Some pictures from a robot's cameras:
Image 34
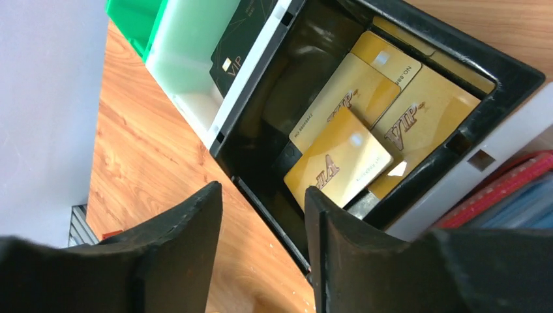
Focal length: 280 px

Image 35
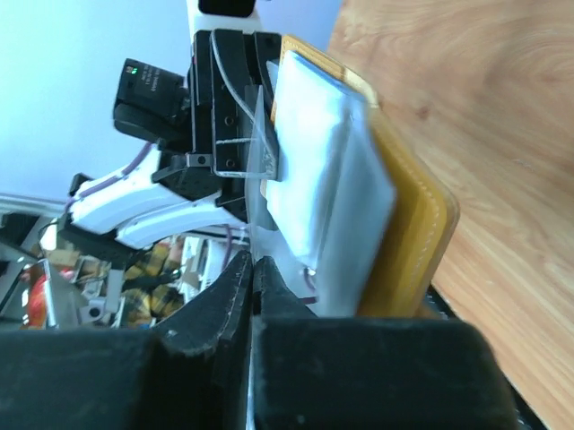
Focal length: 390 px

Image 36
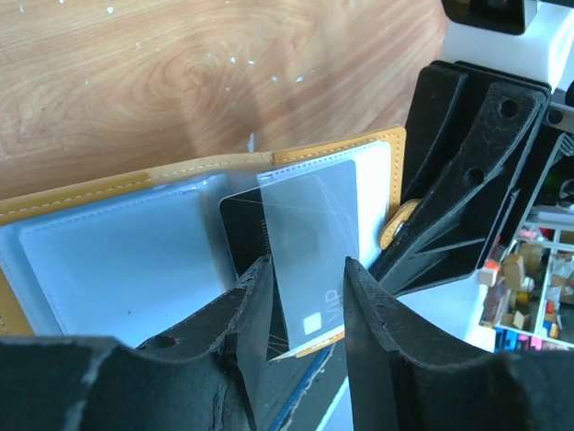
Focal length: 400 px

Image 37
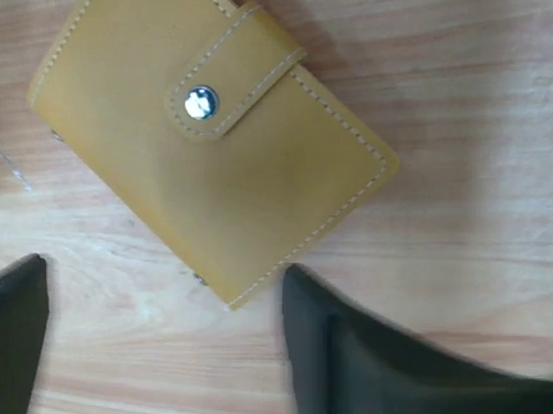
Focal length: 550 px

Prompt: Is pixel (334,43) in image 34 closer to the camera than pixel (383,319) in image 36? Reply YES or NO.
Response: NO

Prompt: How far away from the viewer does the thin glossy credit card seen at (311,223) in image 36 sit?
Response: 0.154 metres

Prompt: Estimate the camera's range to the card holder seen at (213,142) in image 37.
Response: 0.164 metres

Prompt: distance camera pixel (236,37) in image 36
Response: 0.216 metres

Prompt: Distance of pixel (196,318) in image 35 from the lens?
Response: 0.081 metres

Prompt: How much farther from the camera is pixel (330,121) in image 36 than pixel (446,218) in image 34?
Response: 0.181 metres

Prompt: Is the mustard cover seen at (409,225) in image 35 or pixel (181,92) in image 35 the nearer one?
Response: the mustard cover seen at (409,225) in image 35

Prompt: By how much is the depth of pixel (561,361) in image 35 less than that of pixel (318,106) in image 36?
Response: 0.063 metres

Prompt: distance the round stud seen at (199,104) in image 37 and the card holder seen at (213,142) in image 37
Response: 0.012 metres

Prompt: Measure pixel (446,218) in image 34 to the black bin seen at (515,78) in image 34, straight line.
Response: 0.059 metres

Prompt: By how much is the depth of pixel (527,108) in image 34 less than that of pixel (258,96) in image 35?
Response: 0.144 metres

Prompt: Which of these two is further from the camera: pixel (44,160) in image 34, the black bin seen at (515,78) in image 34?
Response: pixel (44,160) in image 34

